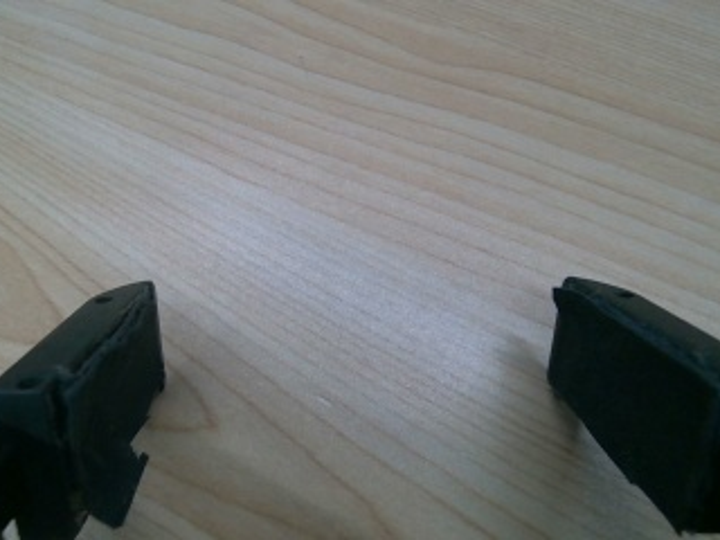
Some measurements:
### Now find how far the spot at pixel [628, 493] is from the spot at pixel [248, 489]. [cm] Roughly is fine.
7

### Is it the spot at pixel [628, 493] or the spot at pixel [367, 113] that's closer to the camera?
spot at pixel [628, 493]

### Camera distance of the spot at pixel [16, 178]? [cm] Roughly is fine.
12

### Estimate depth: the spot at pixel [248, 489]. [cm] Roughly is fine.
9

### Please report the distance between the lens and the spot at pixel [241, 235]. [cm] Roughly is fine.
12

